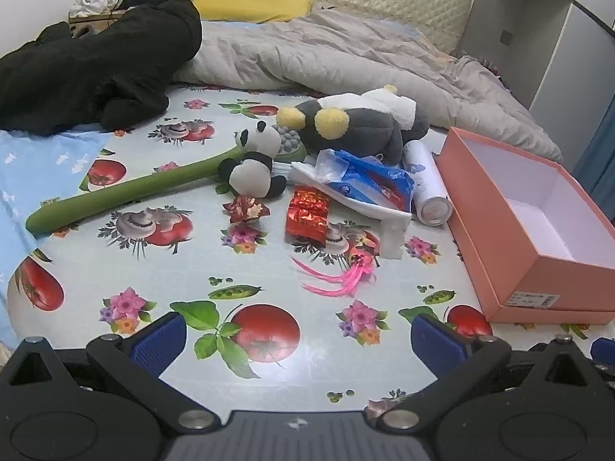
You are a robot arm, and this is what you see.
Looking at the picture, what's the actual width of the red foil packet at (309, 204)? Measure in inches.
2.2

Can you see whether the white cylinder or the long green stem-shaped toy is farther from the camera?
white cylinder

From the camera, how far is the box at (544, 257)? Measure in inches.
12.6

